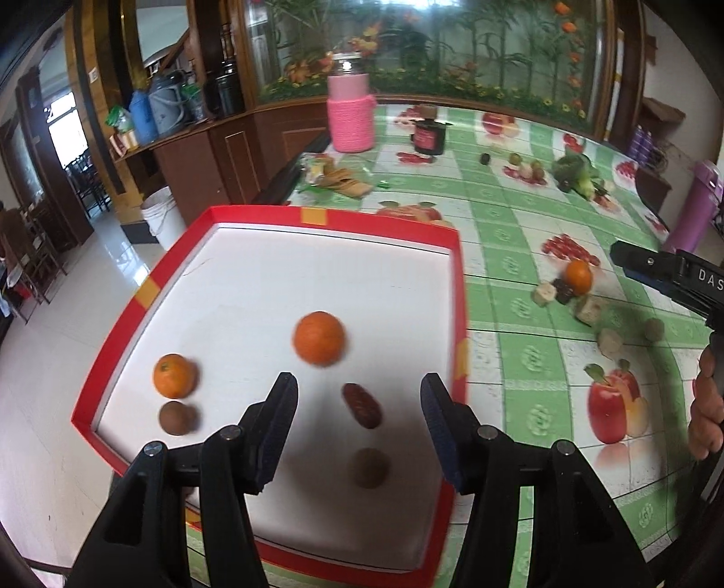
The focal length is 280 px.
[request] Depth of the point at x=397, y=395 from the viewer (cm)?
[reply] around 16.5 centimetres
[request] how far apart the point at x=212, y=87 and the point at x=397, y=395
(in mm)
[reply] around 1504 millimetres
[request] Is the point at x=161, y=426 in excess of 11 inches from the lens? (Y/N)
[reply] N
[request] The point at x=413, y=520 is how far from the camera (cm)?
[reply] around 11.7 centimetres
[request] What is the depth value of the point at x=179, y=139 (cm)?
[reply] around 99.5 centimetres
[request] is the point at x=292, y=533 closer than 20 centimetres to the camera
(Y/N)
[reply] Y
